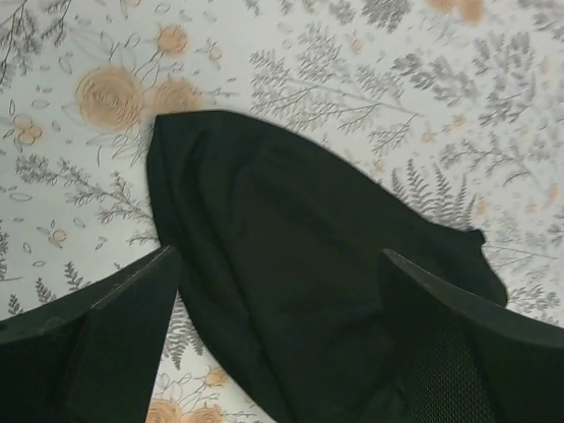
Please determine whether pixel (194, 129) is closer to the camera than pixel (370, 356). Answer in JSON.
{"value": true}
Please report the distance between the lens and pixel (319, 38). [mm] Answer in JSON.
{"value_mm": 302}
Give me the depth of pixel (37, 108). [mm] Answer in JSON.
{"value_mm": 234}
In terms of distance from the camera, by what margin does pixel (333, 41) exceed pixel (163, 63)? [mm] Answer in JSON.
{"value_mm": 48}
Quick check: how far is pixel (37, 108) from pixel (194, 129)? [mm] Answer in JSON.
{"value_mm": 94}
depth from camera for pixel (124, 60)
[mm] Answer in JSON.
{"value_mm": 249}
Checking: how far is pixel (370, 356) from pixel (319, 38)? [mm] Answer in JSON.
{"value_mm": 261}
